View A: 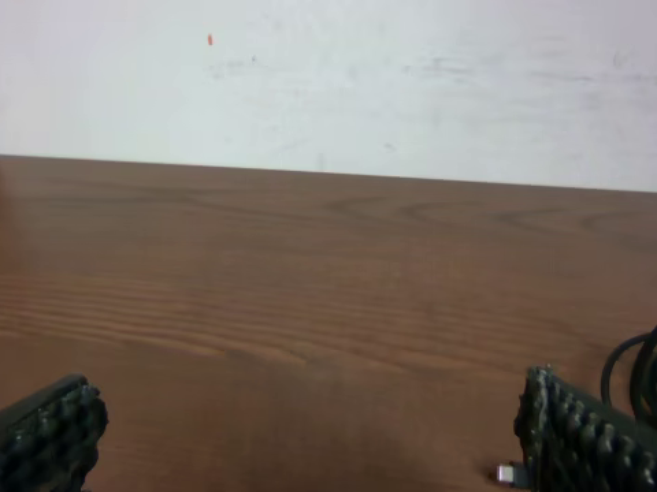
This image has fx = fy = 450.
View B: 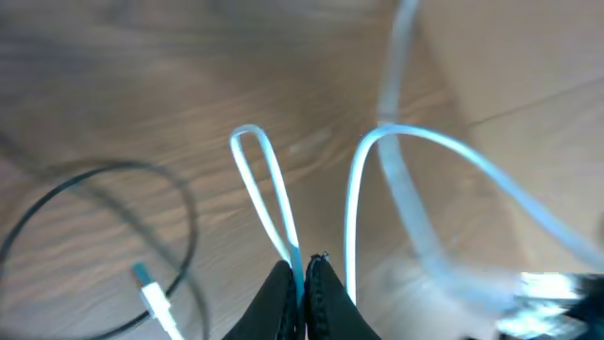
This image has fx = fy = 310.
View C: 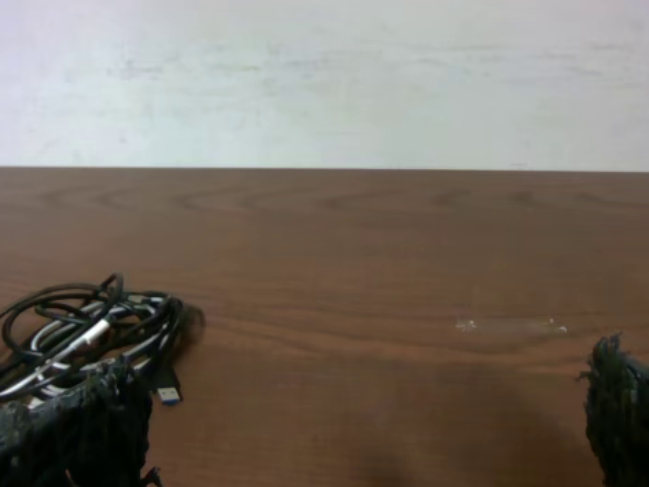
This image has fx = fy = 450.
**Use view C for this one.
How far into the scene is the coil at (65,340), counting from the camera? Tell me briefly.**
Somewhere near 13.0 inches.

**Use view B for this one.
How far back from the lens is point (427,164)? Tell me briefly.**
That's 24.0 inches.

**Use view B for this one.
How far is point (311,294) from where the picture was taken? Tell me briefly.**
It's roughly 2.9 inches from the lens.

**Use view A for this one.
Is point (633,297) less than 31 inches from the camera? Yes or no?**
Yes

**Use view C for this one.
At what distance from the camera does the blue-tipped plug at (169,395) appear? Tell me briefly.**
Somewhere near 12.6 inches.

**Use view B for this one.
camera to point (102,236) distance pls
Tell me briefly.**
I'd estimate 10.7 inches.

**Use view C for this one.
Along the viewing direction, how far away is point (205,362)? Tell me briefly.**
Roughly 13.5 inches.

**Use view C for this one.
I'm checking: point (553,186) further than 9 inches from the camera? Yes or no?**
Yes

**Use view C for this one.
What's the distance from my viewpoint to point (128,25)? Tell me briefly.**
Point (128,25) sits about 23.1 inches away.

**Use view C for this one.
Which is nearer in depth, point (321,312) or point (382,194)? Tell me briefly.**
I'd say point (321,312).

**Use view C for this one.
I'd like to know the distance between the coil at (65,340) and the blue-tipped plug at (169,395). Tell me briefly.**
Looks like 3.4 inches.

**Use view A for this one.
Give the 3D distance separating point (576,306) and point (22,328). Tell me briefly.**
Best guess: 17.9 inches.

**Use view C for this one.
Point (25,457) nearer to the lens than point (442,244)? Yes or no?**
Yes

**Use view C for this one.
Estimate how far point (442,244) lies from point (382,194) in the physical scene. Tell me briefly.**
Close to 5.1 inches.

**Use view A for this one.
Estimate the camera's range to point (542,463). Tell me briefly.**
Depth: 3.7 inches.

